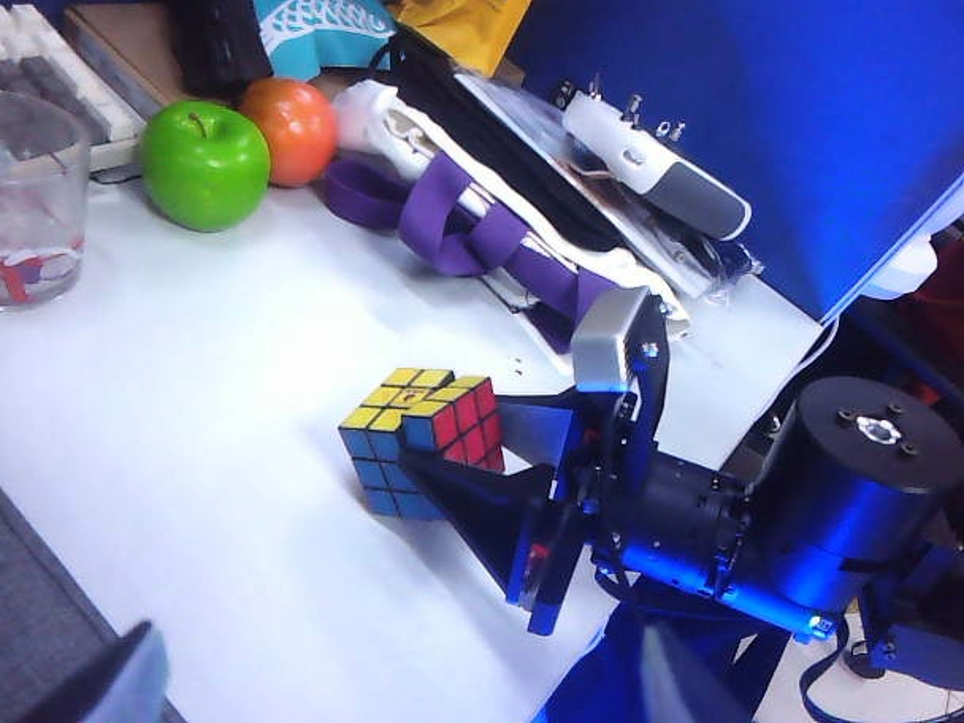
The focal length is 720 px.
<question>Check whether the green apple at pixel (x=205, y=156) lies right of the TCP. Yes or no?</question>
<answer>no</answer>
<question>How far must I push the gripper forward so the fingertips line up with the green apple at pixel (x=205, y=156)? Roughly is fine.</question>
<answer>Still 38 centimeters.</answer>
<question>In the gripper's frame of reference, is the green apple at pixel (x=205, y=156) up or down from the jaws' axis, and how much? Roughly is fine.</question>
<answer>Move the gripper 4 centimeters down.</answer>
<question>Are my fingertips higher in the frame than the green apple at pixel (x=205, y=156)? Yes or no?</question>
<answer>No.</answer>
